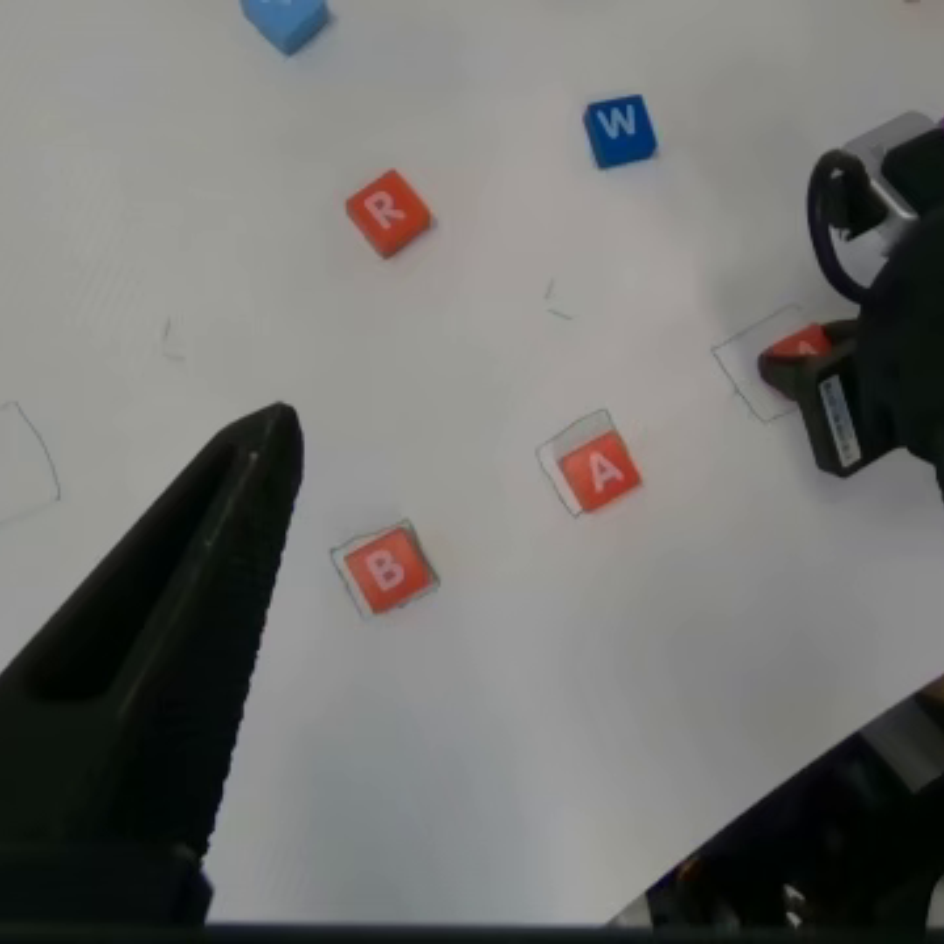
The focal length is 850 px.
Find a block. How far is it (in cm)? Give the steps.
Location: (620, 119)
Edges: (613, 101), (628, 162)
Size in the image = √((628 − 613)² + (162 − 101)²) = 63 px
True size ≈ 3.2 cm
Depth = focal length × true size ÷ size in the image = 850 × 3.2 ÷ 63 = 43.2 cm
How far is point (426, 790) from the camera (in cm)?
39.2
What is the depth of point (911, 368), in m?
0.261
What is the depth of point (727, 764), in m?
0.416
